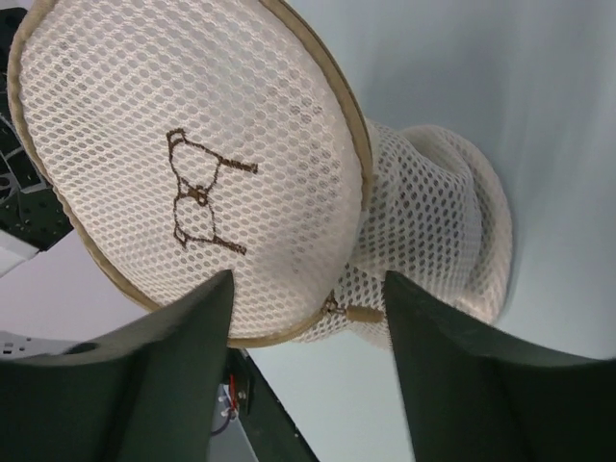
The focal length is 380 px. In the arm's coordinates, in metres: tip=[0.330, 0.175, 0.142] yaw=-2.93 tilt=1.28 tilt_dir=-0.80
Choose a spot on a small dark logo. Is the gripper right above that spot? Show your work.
Small dark logo: at (202, 197)
Where the gripper would land: (338, 275)
Gap right in the picture ≈ -0.033 m
Gap up in the picture ≈ 0.034 m
Picture right, in the arm's axes = (cos(yaw), sin(yaw)) = (cos(-2.93), sin(-2.93)) = (-0.978, -0.210)
Picture up, in the arm's axes = (-sin(yaw), cos(yaw)) = (0.210, -0.978)
Move = gap right × picture right + gap up × picture up = -0.033 × (-0.978, -0.210) + 0.034 × (0.210, -0.978) = (0.039, -0.026) m
New position = tip + move = (0.330, 0.175) + (0.039, -0.026) = (0.369, 0.149) m
Length of the move = √(0.039² + (-0.026)²) = 0.047 m
Lined up (within 0.02 m)? 0.047 ≥ 0.02, so no
